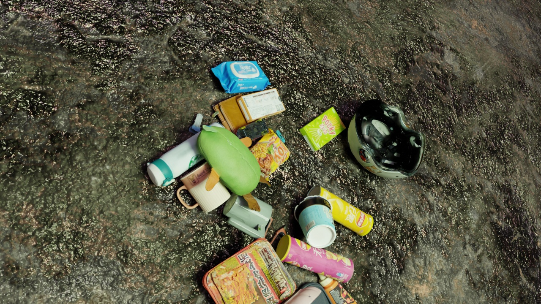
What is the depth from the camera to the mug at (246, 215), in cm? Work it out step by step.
Edges: (225, 203), (267, 224)
True size across the view ≈ 12.2 cm
Size in pixels = √((267 - 225)² + (224 - 203)²) = 47 px
Focal length ≈ 390 px
Depth = focal length · true size / size in pixels = 390 · 12.2 / 47 = 101.2 cm
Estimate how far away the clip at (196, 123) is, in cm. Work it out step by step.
Edges: (202, 115), (192, 133)
True size across the view ≈ 5.4 cm
Size in pixels = √((202 - 192)² + (133 - 115)²) = 21 px
Depth = focal length · true size / size in pixels = 390 · 5.4 / 21 = 100.3 cm
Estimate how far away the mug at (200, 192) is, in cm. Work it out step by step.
Edges: (186, 208), (220, 182)
True size across the view ≈ 10.6 cm
Size in pixels = √((220 - 186)² + (208 - 182)²) = 43 px
Depth = focal length · true size / size in pixels = 390 · 10.6 / 43 = 96.1 cm
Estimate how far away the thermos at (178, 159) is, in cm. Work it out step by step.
Edges: (147, 166), (201, 131)
True size across the view ≈ 16.2 cm
Size in pixels = √((201 - 147)² + (166 - 131)²) = 64 px
Depth = focal length · true size / size in pixels = 390 · 16.2 / 64 = 98.7 cm
